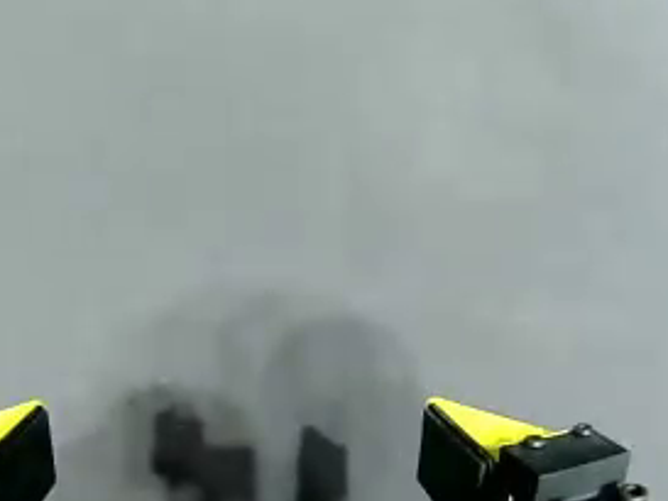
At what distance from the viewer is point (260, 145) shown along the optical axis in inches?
10.32

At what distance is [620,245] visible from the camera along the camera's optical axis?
0.917 ft

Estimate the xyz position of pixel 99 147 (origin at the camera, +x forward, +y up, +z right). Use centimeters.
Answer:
(24.8, 5.4, -12.2)

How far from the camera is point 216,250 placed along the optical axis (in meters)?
0.24

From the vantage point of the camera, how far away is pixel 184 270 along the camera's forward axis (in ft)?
0.77

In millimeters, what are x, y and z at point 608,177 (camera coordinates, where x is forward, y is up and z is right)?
(293, 43, 175)

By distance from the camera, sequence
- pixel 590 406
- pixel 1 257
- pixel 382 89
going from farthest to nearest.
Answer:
pixel 382 89 → pixel 590 406 → pixel 1 257

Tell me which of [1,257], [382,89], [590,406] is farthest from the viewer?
[382,89]

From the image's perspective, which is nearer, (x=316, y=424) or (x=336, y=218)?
(x=316, y=424)

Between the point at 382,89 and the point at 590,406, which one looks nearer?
the point at 590,406

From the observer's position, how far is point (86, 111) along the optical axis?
0.831 ft

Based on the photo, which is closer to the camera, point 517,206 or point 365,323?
point 365,323

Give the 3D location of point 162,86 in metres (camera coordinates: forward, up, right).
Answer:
(0.265, 0.091, -0.093)

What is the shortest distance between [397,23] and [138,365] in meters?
0.25

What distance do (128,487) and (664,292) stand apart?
1.033ft

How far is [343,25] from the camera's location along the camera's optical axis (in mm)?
296

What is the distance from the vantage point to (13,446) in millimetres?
78

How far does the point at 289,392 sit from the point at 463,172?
0.15 m

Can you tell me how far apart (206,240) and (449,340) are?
0.13 m

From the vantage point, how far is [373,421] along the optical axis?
8.99 inches

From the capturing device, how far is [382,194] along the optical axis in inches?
10.40

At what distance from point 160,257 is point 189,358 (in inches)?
1.98
